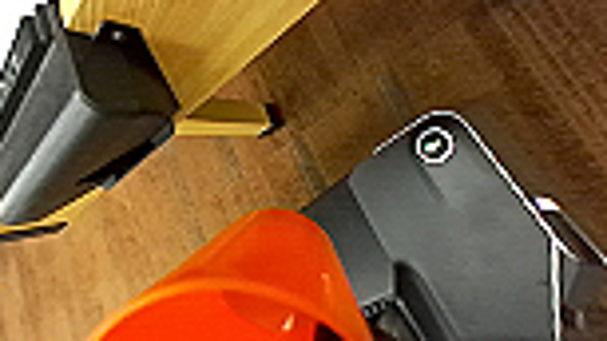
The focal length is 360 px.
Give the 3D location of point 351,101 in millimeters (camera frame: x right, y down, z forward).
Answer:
(126, -185, 961)

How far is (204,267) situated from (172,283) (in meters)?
0.01

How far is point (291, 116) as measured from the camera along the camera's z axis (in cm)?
108.9

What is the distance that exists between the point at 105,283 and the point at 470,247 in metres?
2.11

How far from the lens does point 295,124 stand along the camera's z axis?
108.4 centimetres

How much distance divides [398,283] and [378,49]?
1.893ft

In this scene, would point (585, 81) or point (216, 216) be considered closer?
point (585, 81)

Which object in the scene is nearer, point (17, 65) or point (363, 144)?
point (17, 65)

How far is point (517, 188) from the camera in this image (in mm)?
502

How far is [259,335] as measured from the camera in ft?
0.48

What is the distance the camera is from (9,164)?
0.948 feet

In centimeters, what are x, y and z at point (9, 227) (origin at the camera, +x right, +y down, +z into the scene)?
(-41.2, 8.1, 49.3)

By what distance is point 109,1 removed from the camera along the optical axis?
20.2 cm

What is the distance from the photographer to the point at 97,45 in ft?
0.73

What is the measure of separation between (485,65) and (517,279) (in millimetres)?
461

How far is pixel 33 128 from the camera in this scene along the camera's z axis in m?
0.25

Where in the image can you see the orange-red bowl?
(243, 291)
